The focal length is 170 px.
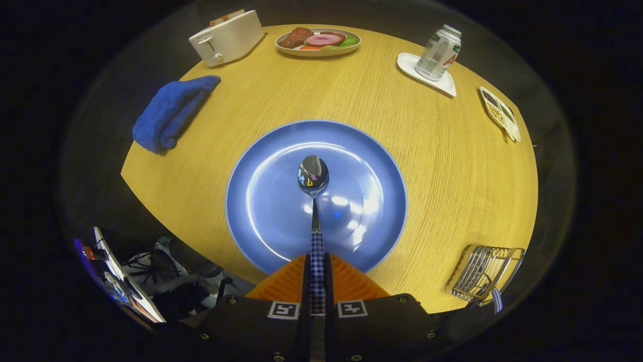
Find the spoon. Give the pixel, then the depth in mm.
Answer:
(314, 175), 186 mm

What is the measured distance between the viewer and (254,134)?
0.772 feet

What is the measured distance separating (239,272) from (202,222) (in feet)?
0.321

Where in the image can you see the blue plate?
(272, 149)

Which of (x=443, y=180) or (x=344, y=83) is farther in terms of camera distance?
(x=344, y=83)

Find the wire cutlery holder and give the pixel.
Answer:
(483,272)

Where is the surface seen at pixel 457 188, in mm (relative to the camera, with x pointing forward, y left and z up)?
(206, -204, -11)

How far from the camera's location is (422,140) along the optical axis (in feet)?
0.741

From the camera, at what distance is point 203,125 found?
0.808 feet

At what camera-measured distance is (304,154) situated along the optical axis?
212 mm

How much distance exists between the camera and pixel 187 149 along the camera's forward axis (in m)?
0.237

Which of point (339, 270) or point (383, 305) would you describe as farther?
point (339, 270)

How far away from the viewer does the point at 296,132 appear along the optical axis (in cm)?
20.6

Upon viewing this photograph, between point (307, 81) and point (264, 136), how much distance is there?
159 millimetres

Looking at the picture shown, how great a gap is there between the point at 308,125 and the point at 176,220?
0.270 metres

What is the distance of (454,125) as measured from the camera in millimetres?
228

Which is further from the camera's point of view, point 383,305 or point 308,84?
point 308,84

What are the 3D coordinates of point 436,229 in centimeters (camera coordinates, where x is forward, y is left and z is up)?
(19.6, -16.1, -7.6)

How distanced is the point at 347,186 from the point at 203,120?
0.933ft

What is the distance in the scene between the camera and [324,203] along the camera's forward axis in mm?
201
